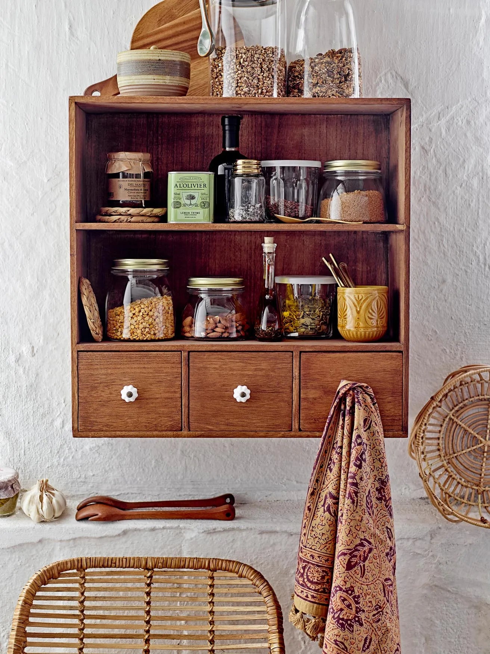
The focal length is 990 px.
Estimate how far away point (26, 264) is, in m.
1.760
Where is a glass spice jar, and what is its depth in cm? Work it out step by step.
Position in the image: (140, 301)
Edges: (139, 259), (140, 340)
Apparent size = sqrt((140 - 139)^2 + (340 - 259)^2) = 81 px
Actual size ≈ 13.1 cm
Distance from the camera = focal length * actual size / apparent size = 990 * 13.1 / 81 = 160.1 cm
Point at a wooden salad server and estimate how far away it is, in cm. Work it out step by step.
Position in the image: (152, 515)
Edges: (76, 513), (234, 513)
Apparent size = 234 - 76 = 158 px
Actual size ≈ 27.2 cm
Distance from the camera = focal length * actual size / apparent size = 990 * 27.2 / 158 = 170.4 cm
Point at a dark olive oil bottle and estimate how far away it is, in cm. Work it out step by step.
Position in the image: (226, 165)
Edges: (217, 222), (232, 116)
Apparent size = sqrt((232 - 217)^2 + (222 - 116)^2) = 107 px
Actual size ≈ 17.5 cm
Distance from the camera = focal length * actual size / apparent size = 990 * 17.5 / 107 = 161.9 cm
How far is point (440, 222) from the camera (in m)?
1.760
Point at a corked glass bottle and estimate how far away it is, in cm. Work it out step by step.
Position in the image: (268, 298)
Edges: (267, 339), (268, 236)
Apparent size = sqrt((268 - 267)^2 + (339 - 236)^2) = 103 px
Actual size ≈ 16.7 cm
Distance from the camera = focal length * actual size / apparent size = 990 * 16.7 / 103 = 160.5 cm
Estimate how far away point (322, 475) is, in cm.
157.7
